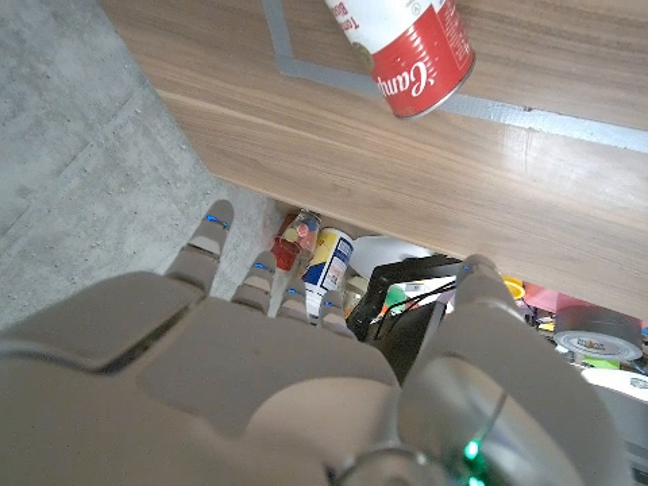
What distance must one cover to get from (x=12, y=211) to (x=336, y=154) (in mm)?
353

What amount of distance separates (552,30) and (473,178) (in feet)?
0.477

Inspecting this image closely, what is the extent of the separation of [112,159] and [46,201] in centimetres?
8.7

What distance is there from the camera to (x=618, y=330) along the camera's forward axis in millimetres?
482

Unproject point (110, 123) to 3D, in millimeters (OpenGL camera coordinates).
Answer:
(-268, 140, -413)

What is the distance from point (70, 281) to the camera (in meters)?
0.427

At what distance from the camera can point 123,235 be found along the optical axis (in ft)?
1.561

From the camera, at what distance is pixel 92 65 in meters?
0.378

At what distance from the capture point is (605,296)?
37.5 centimetres

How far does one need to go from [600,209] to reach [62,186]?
0.594 meters

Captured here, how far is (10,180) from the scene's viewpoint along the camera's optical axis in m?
0.343

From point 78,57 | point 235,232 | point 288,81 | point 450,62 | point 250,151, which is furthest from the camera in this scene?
point 235,232

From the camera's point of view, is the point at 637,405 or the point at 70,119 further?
the point at 637,405

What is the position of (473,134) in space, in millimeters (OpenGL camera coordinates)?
(144, 96, -275)

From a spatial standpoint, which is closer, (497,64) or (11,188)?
(497,64)

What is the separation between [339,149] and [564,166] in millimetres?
238

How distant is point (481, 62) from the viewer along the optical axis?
0.225m

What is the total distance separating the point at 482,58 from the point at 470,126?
2.30 inches

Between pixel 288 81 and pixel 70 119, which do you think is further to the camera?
pixel 70 119

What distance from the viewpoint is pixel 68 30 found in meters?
0.349

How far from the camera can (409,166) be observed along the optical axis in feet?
1.135

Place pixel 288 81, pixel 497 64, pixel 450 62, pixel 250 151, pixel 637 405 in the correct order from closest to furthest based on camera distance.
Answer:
pixel 450 62 → pixel 497 64 → pixel 288 81 → pixel 250 151 → pixel 637 405

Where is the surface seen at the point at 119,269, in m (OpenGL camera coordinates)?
(-0.305, -0.037, -0.486)
